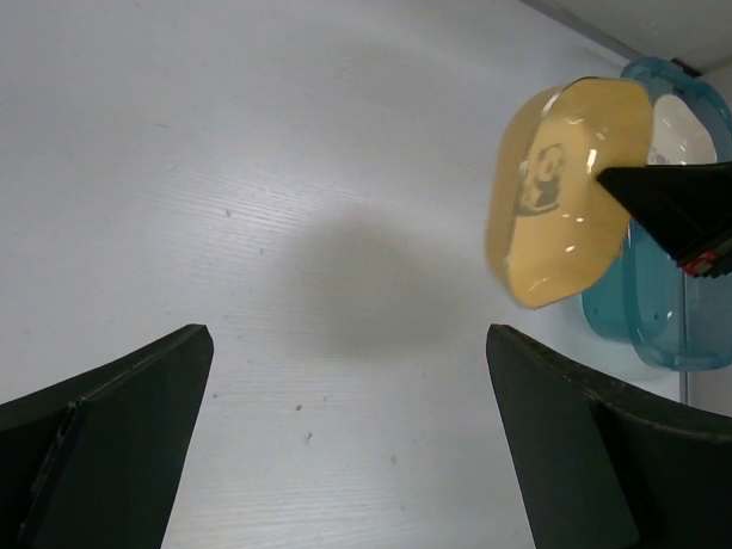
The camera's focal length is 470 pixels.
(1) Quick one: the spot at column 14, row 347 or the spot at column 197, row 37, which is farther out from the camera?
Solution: the spot at column 197, row 37
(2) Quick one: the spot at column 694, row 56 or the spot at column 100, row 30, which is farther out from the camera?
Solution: the spot at column 694, row 56
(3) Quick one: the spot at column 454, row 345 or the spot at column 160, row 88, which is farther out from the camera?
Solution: the spot at column 454, row 345
